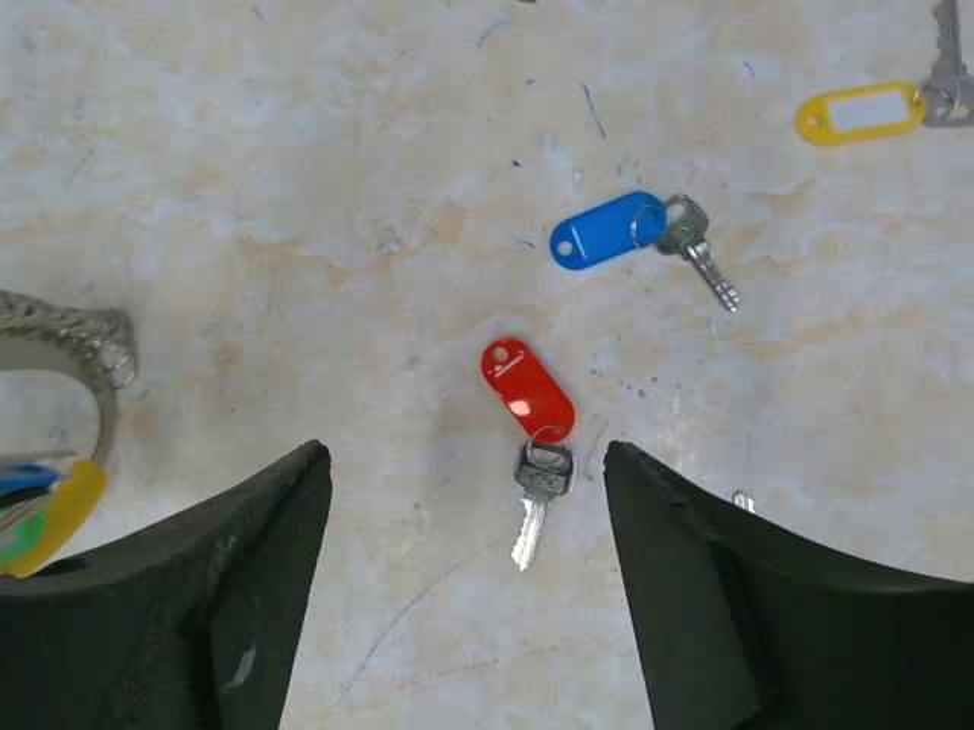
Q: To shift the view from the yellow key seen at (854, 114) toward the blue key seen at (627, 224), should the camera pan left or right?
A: left
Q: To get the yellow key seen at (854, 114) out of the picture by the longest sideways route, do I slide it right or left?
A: left
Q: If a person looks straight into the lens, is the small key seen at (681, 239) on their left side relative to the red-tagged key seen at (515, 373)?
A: yes
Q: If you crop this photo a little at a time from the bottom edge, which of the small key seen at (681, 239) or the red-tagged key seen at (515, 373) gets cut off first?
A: the red-tagged key
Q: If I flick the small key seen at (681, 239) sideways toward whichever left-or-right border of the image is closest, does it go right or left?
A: right
